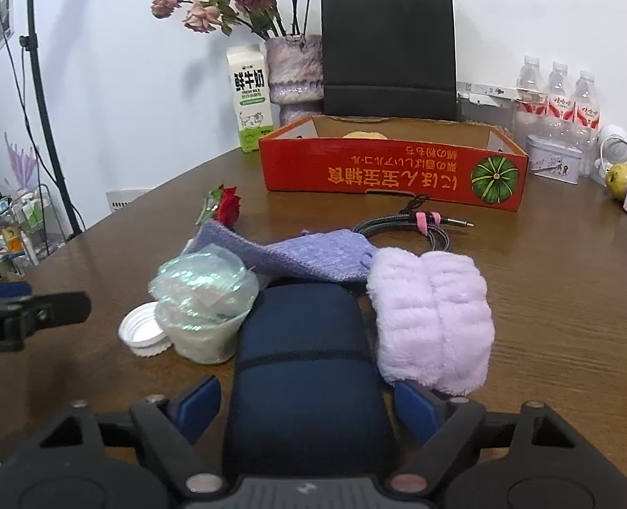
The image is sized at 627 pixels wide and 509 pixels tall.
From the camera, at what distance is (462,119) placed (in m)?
0.574

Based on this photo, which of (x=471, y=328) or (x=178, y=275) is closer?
(x=471, y=328)

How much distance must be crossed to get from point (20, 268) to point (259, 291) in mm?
1968

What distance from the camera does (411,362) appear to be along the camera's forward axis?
13.3 cm

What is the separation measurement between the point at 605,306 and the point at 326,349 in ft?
0.797

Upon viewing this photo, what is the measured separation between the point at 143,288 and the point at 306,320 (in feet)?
0.579

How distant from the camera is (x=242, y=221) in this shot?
1.248ft

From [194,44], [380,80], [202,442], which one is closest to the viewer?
[202,442]

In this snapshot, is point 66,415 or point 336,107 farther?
point 336,107

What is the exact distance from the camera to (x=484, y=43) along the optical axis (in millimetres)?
556

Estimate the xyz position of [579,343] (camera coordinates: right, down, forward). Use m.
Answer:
(0.184, 0.055, 0.183)

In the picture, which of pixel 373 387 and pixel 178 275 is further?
pixel 178 275

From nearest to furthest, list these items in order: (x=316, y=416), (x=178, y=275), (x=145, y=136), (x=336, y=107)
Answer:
1. (x=316, y=416)
2. (x=178, y=275)
3. (x=336, y=107)
4. (x=145, y=136)

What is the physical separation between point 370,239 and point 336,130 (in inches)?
14.20

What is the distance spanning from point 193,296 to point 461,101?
589 mm

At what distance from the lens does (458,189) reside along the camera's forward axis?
0.382 meters

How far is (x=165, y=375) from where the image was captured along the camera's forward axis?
19.1 centimetres

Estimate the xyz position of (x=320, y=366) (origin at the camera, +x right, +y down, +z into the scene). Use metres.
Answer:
(0.003, 0.051, 0.152)

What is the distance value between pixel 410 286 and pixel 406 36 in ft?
1.881

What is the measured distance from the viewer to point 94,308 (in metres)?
0.259

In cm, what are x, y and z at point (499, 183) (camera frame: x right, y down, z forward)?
(21.6, -8.8, 36.0)

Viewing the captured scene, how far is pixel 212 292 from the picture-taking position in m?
0.176

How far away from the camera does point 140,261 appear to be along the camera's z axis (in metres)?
0.324
